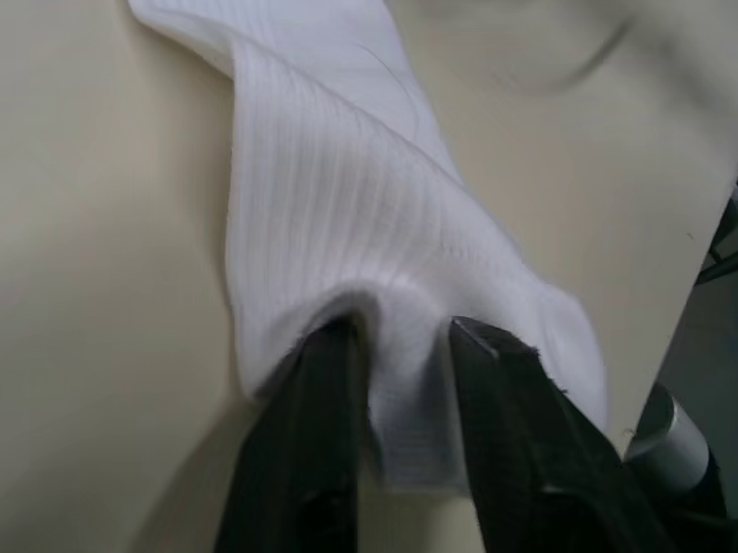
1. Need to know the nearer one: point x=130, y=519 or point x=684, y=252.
Point x=130, y=519.
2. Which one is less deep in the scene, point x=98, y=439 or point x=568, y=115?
It's point x=98, y=439.
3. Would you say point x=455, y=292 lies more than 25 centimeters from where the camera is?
no
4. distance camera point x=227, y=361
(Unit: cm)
About 9.0 centimeters from the camera.
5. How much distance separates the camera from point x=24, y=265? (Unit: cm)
I'd estimate 8.9 centimeters.
